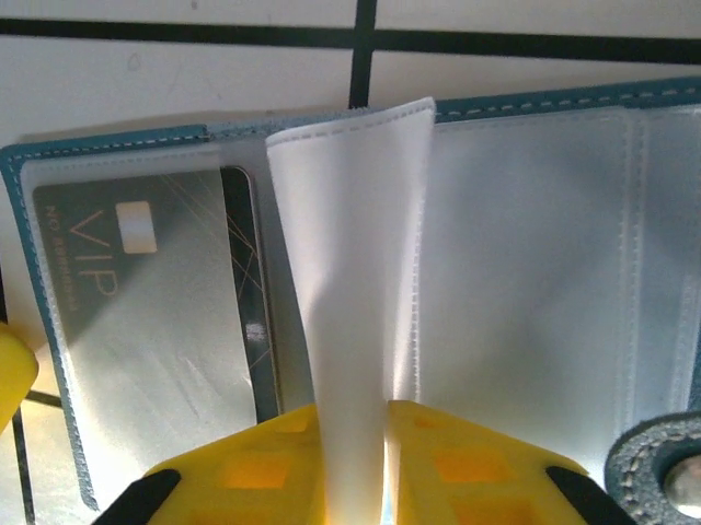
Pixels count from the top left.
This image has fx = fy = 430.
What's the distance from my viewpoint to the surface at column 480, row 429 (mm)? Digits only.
75
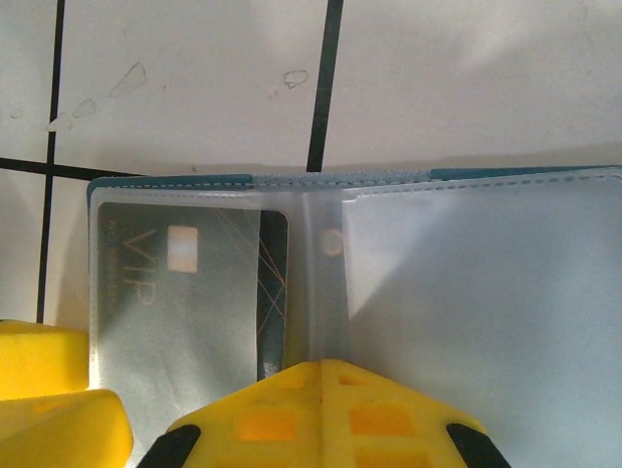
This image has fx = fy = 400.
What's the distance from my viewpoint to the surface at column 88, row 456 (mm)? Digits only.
74
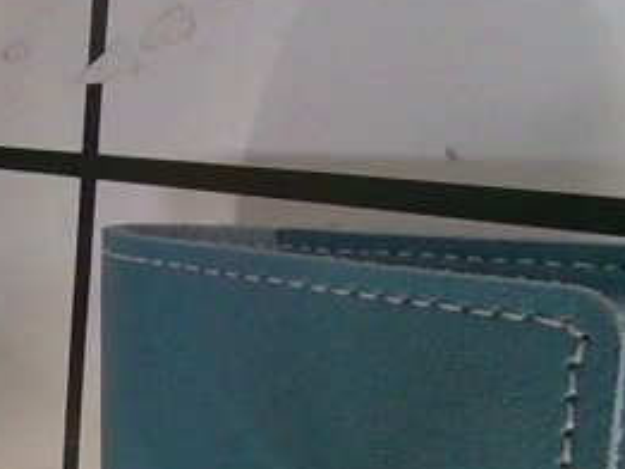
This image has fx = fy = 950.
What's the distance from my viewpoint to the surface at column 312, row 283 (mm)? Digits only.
100
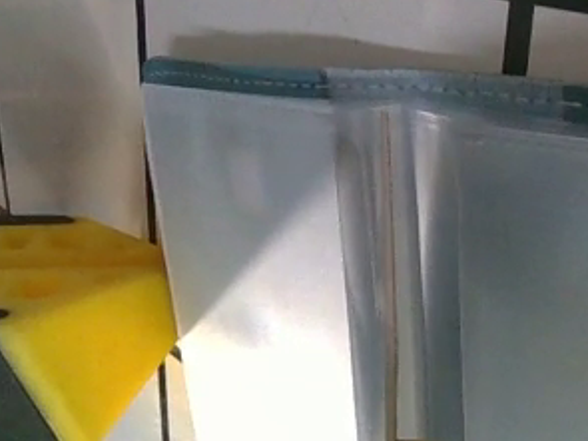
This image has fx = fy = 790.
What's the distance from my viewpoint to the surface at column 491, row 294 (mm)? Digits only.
107
